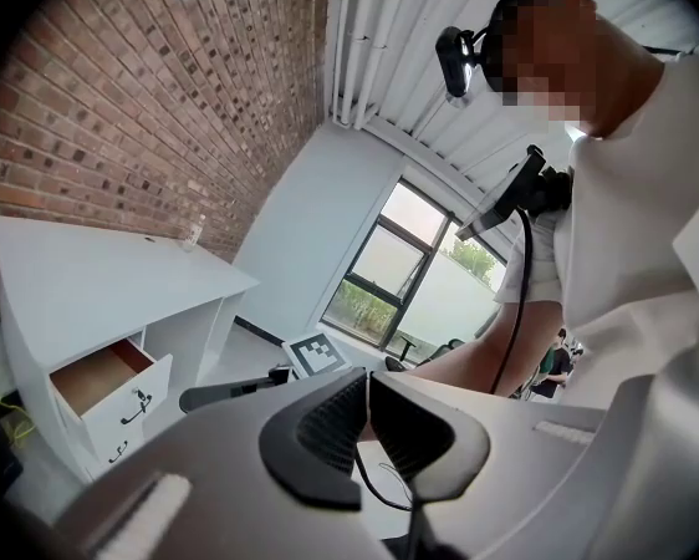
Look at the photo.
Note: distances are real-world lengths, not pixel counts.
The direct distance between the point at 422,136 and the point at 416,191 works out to 77cm.
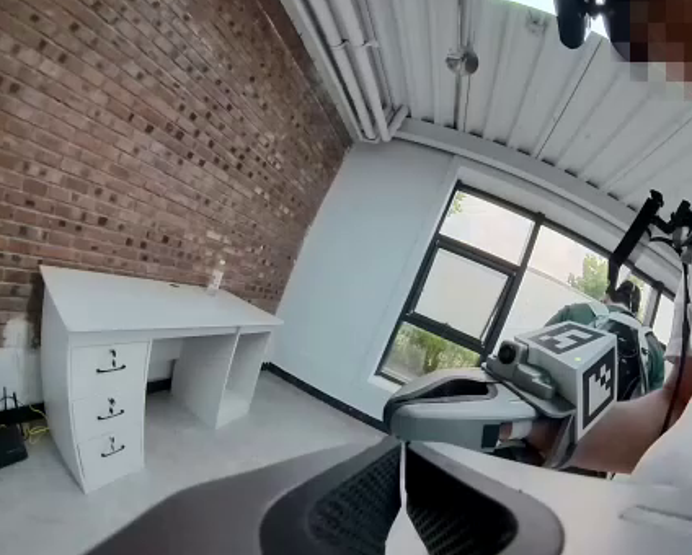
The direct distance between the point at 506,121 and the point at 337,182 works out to 177cm.
